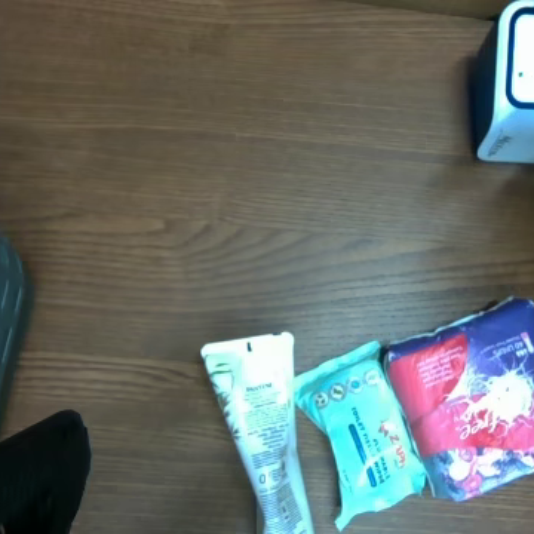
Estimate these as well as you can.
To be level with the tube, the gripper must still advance 24.0 centimetres.
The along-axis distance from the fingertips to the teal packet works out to 23.1 centimetres.
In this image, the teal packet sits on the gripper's right.
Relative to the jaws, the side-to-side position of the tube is 6.7 centimetres left.
